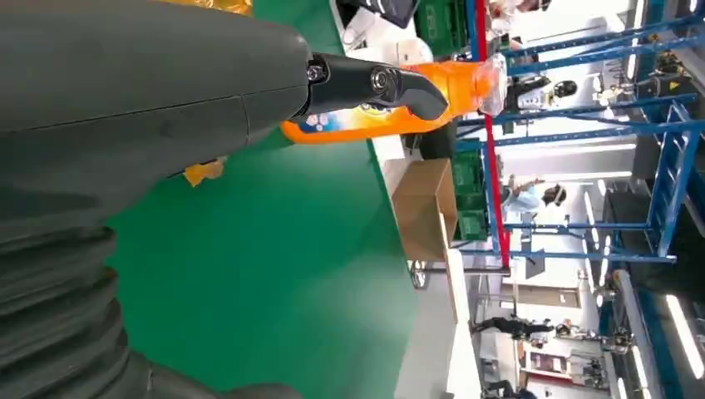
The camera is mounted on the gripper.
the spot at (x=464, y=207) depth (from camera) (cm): 284
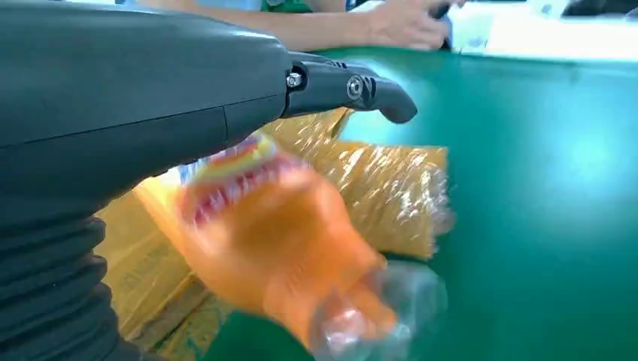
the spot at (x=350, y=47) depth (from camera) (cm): 51
